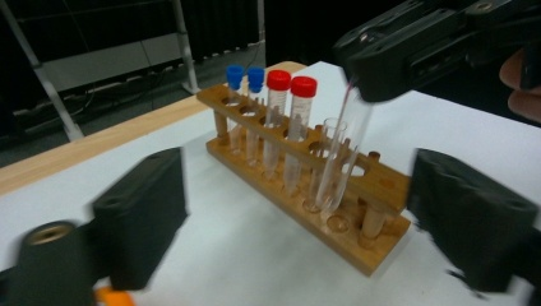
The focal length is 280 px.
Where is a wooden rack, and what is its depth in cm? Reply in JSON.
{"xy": [363, 230], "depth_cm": 22.5}
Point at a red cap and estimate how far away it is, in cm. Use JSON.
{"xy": [303, 83], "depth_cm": 21.5}
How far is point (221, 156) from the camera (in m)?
0.337
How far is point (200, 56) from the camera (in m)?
2.331
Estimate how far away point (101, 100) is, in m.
1.839
